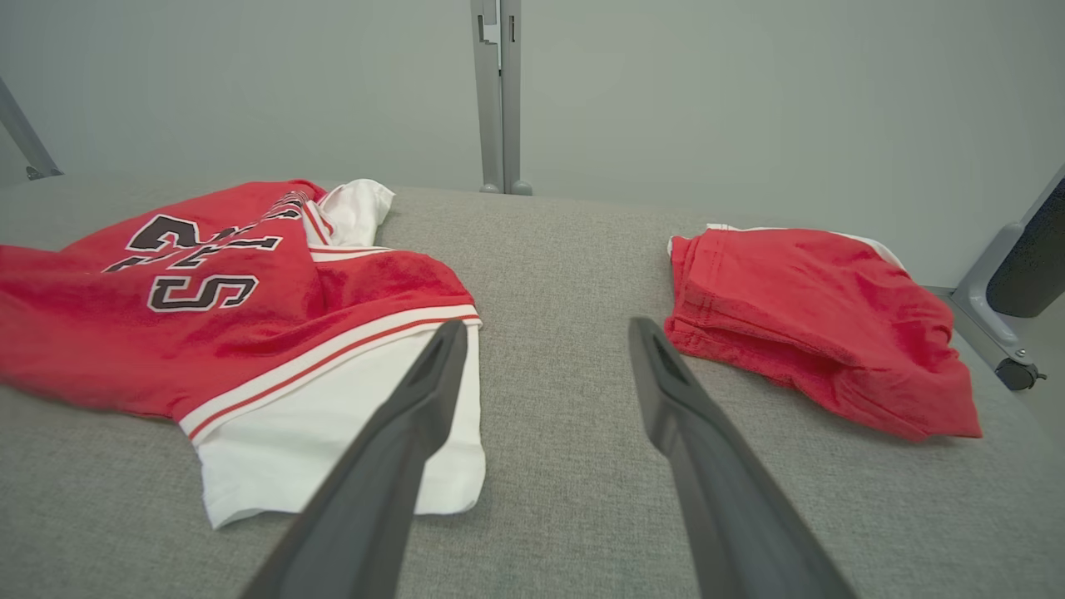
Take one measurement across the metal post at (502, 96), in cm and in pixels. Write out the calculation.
Real size: about 7.0 cm
Opposite edges: (477, 98), (520, 96)
Size in the image = sqrt((520 - 477)^2 + (98 - 96)^2) = 43 px
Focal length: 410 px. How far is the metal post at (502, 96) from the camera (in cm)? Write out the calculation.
Distance = focal length * real size / size in the image = 410 * 7.0 / 43 = 66.7 cm
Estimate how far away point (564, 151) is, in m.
0.71
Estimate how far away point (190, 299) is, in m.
0.24
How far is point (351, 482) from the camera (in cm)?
6.4
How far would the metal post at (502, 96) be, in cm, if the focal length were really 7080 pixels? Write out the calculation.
Distance = focal length * real size / size in the image = 7080 * 7.0 / 43 = 1152.6 cm
